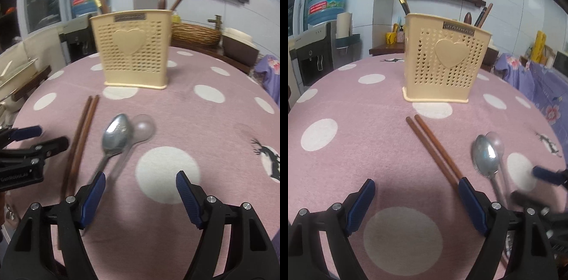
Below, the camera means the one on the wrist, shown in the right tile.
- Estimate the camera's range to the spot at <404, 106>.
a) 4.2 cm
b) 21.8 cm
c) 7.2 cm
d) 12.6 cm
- b)
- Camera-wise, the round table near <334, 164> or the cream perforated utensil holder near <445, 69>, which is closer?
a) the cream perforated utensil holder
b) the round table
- b)
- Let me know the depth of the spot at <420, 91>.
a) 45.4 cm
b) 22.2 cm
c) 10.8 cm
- b)
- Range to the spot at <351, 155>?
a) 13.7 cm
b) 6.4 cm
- a)
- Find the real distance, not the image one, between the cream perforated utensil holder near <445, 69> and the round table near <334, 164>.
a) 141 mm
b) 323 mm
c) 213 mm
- c)
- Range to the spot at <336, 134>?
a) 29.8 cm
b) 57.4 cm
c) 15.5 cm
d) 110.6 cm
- c)
